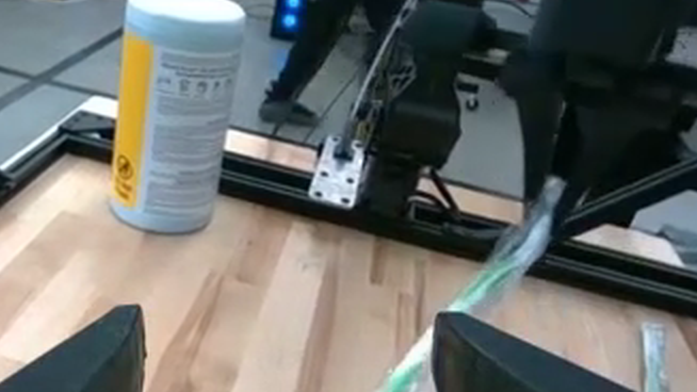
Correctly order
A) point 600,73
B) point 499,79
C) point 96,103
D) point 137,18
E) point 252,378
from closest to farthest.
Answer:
1. point 600,73
2. point 499,79
3. point 252,378
4. point 137,18
5. point 96,103

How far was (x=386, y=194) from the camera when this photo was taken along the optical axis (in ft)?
2.476

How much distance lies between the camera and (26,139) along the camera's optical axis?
2562mm

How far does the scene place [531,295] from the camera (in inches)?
28.62

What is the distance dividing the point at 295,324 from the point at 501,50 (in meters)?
0.298

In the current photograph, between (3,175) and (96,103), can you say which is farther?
(96,103)

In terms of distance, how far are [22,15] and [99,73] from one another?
0.915 meters

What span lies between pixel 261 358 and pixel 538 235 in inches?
9.89

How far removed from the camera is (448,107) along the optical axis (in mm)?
680

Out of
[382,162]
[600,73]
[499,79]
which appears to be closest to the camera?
[600,73]

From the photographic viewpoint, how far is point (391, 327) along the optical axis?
2.027 ft

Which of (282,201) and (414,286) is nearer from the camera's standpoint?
(414,286)

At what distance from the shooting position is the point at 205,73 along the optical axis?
59.0cm

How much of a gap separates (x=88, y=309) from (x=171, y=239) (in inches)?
5.32

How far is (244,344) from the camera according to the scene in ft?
1.787

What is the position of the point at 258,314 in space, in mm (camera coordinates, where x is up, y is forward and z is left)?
(-101, 583, 77)

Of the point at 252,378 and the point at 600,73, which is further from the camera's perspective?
the point at 252,378

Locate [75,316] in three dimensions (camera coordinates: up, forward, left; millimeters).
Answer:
(-95, 518, 216)

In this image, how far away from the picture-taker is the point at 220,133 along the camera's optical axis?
2.107 ft

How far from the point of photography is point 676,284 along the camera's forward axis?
0.800 meters

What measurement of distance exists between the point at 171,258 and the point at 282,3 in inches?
158.35

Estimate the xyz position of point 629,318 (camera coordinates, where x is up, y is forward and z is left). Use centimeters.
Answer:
(-12.2, 73.7, -27.4)

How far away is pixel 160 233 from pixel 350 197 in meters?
0.220
